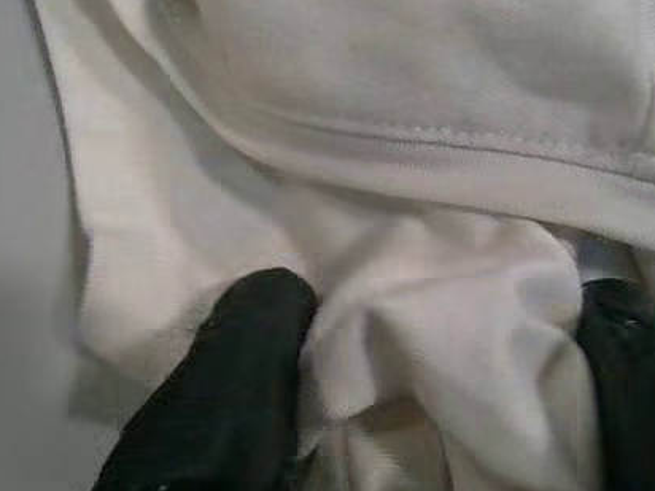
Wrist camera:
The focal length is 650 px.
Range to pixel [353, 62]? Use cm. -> 8.9 centimeters
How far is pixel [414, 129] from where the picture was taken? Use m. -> 0.089 meters
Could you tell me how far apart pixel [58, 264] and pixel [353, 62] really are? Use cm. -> 6.0 centimeters
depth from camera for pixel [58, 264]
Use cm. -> 11.0 centimeters
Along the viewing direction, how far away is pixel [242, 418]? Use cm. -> 6.7 centimeters
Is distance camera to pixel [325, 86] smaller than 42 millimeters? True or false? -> false
